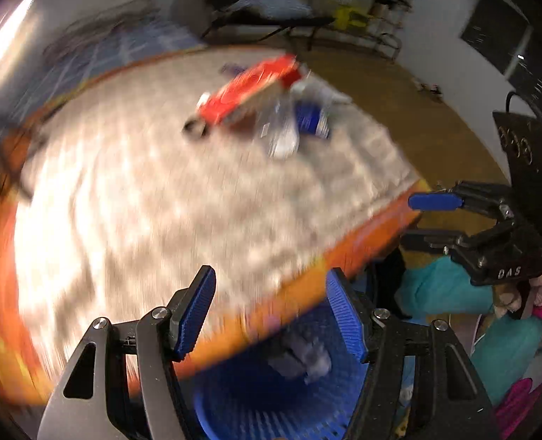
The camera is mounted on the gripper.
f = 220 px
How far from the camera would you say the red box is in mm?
Approx. 233 millimeters
